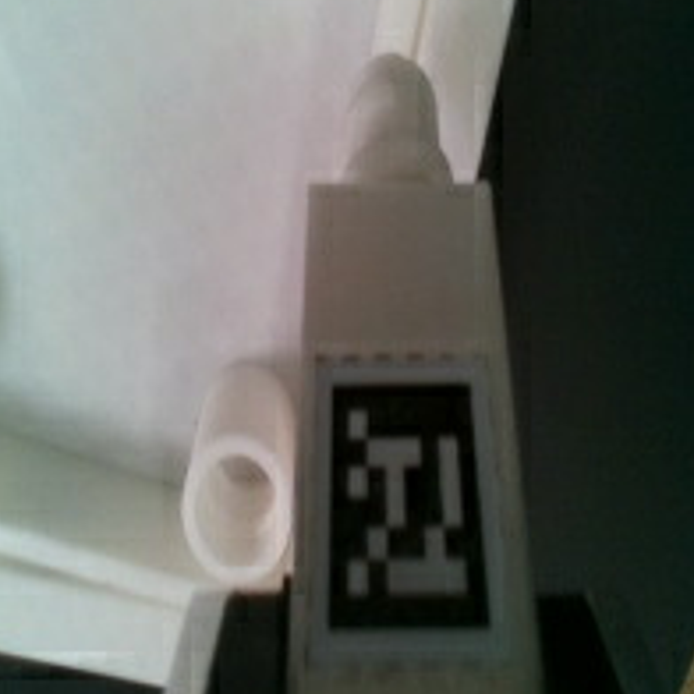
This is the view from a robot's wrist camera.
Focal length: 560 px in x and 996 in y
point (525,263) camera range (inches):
7.2
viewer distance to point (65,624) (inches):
7.2
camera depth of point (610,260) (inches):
7.2
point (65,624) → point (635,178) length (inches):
7.8
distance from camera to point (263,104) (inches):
6.5
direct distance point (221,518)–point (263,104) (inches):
3.0
